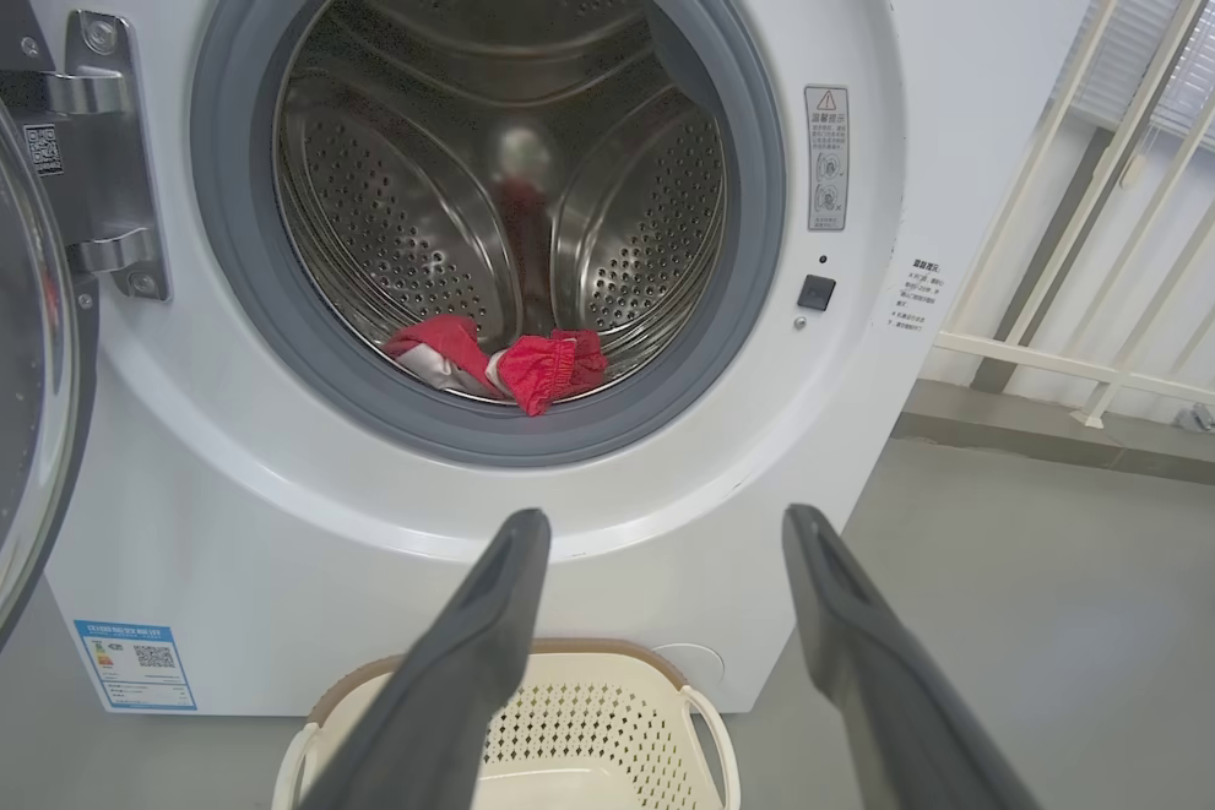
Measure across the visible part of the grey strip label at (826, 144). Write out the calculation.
Real size ≈ 8.0 cm
Edge pixels: (826, 86), (826, 230)
Apparent size = 230 - 86 = 144 px
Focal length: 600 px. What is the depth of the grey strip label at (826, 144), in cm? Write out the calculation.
Distance = focal length · real size / apparent size = 600 · 8.0 / 144 = 33.3 cm
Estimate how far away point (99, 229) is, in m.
0.270
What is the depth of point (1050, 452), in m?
1.361
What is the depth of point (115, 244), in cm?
27.9
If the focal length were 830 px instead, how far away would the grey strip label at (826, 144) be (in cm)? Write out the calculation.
Distance = focal length · real size / apparent size = 830 · 8.0 / 144 = 46.1 cm
